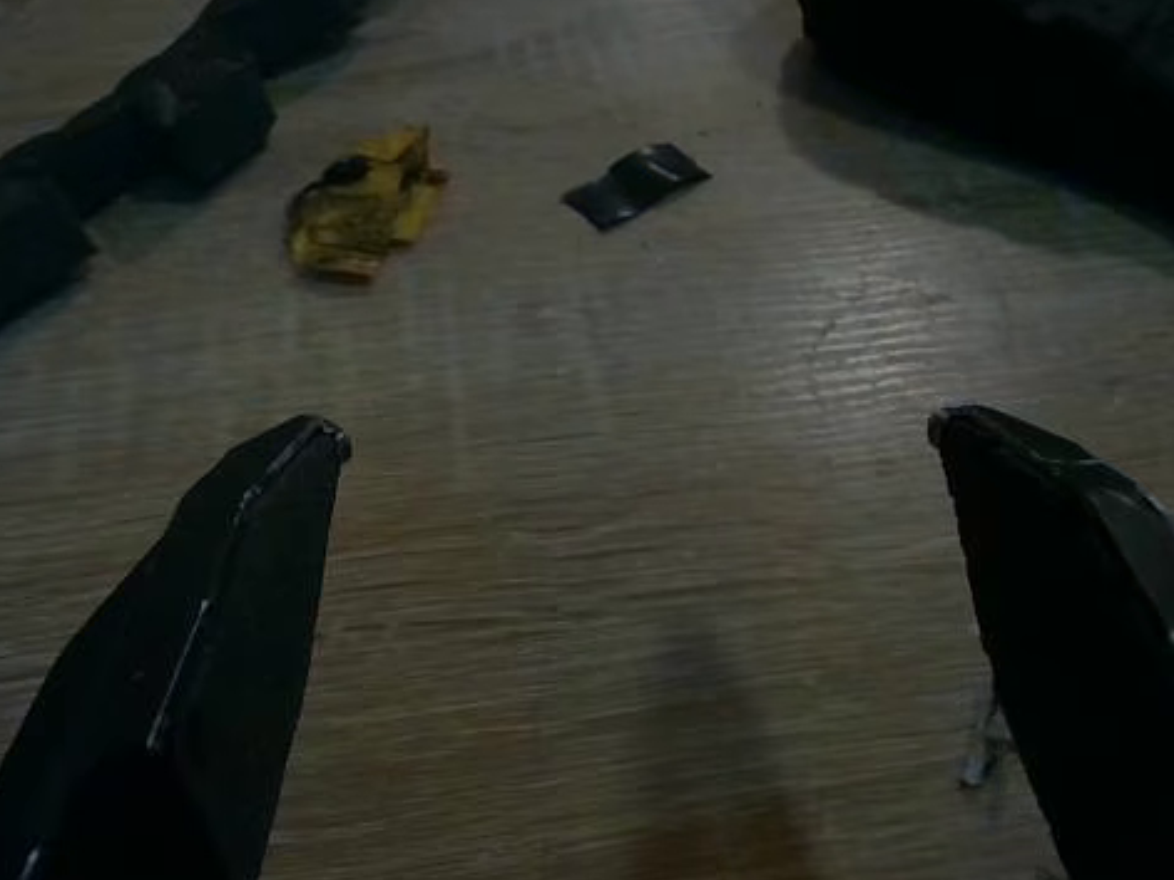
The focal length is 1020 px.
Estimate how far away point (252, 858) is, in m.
0.076
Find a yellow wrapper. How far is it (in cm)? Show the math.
Location: (361, 202)
Opposite edges: (294, 269), (431, 154)
Apparent size = sqrt((431 - 294)**2 + (269 - 154)**2) = 179 px
Physical size ~ 4.5 cm
Distance from the camera = focal length * physical size / apparent size = 1020 * 4.5 / 179 = 25.6 cm
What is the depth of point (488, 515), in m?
0.182
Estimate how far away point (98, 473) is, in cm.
19.8
